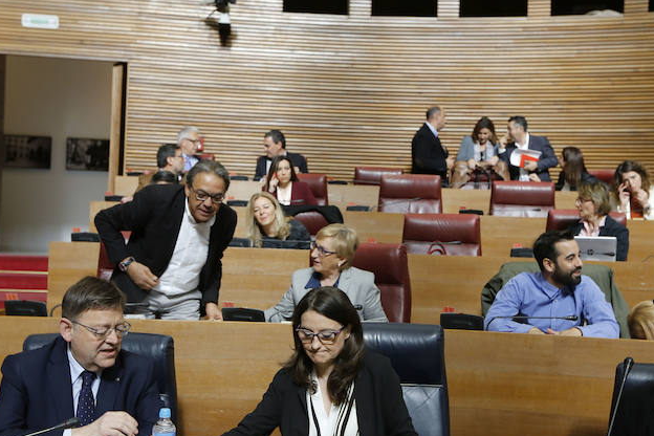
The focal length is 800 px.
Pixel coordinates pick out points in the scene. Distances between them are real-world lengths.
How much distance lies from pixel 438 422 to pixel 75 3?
6.79 meters

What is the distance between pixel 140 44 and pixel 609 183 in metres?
4.66

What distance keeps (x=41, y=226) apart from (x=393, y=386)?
336 inches

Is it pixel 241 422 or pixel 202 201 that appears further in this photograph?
pixel 202 201

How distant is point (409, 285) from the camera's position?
3.83 metres

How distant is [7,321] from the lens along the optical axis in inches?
103

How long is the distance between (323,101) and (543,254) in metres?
5.30

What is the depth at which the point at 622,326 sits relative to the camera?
3.55 metres

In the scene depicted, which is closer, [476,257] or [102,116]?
[476,257]

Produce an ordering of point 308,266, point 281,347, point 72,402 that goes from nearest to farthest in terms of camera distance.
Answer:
point 72,402 < point 281,347 < point 308,266

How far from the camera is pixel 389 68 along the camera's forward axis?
8289 mm

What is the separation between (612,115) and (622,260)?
3731 mm

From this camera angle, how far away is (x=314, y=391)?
215 cm

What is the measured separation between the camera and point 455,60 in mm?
8232

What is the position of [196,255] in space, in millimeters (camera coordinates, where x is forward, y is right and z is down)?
(3169, -515, 147)

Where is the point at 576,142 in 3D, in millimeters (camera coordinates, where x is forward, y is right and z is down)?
(7970, 2494, -757)

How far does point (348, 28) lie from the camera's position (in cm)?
829

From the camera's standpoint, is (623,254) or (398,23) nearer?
(623,254)

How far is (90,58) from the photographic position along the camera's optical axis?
26.0 ft

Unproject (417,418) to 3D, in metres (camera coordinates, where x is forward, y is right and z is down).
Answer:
(2.26, 0.26, 0.57)

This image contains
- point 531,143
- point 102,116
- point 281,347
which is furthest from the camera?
point 102,116

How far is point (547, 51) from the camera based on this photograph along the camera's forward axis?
802cm

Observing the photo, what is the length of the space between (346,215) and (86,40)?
383 centimetres
